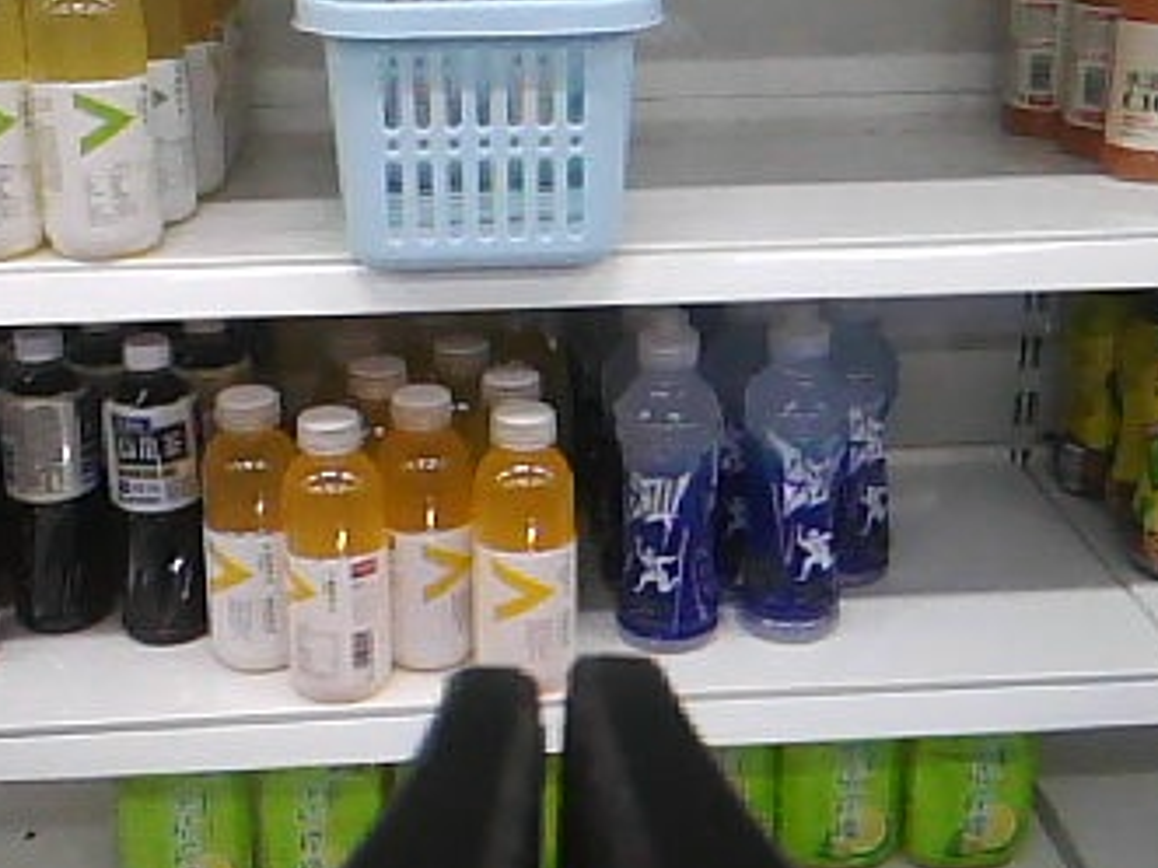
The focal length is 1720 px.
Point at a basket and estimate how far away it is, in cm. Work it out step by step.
Position in the image: (474, 29)
Edge pixels: (328, 91), (633, 84)
Apparent size = √((633 − 328)² + (91 − 84)²) = 305 px
Actual size ≈ 16.2 cm
Depth = focal length × actual size ÷ apparent size = 1720 × 16.2 ÷ 305 = 91.4 cm
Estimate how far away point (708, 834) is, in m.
0.091
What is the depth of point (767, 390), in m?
1.128
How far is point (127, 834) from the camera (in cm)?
125.5
